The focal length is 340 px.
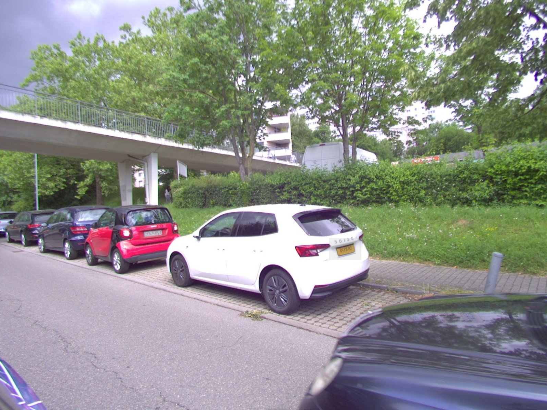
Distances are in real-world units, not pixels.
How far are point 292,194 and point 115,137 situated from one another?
1196cm

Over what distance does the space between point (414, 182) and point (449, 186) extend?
3.23 ft

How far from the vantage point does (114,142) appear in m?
20.0

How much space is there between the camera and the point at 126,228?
789 cm

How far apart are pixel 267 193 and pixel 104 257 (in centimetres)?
679

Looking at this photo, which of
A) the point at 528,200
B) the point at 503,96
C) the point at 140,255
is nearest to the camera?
the point at 503,96

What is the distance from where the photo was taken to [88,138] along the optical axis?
1876 centimetres

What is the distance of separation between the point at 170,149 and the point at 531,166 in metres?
19.8

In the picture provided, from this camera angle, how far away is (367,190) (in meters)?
11.4

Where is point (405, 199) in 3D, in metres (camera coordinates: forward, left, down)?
(10.73, -4.19, -0.18)

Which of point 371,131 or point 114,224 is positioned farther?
point 371,131

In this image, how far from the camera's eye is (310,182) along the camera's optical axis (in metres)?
12.8

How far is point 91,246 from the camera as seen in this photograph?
9225 mm

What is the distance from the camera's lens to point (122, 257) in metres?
7.84

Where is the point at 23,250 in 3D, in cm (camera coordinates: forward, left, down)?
(1381, 1003, 178)

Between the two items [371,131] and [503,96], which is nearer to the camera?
[503,96]

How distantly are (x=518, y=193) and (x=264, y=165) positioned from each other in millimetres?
24174

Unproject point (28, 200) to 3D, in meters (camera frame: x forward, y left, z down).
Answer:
(35.84, 25.54, -0.43)

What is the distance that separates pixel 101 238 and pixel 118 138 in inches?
516

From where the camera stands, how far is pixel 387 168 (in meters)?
11.1

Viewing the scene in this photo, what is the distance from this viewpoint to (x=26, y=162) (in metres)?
30.2

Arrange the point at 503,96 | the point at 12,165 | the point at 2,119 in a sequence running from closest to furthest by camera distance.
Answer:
the point at 503,96
the point at 2,119
the point at 12,165
